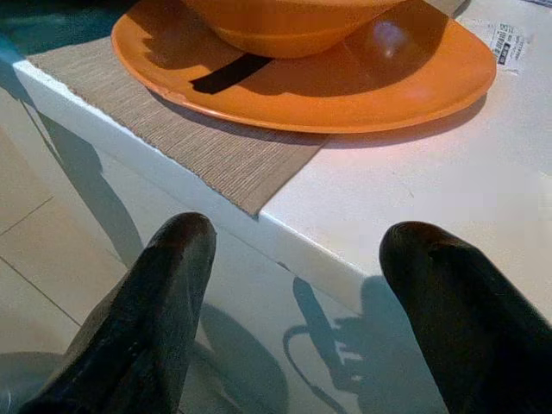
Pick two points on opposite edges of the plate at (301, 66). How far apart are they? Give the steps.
Physical size ≈ 20.8 cm
Edges: (124, 66), (495, 66)
Size in pixels = 495 - 124 = 371 px
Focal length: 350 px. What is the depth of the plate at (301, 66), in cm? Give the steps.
Depth = focal length * physical size / size in pixels = 350 * 20.8 / 371 = 19.6 cm
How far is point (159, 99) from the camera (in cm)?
19.7
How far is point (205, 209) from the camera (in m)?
0.186
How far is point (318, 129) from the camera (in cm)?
17.0
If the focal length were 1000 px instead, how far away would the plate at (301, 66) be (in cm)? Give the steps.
Depth = focal length * physical size / size in pixels = 1000 * 20.8 / 371 = 56.1 cm
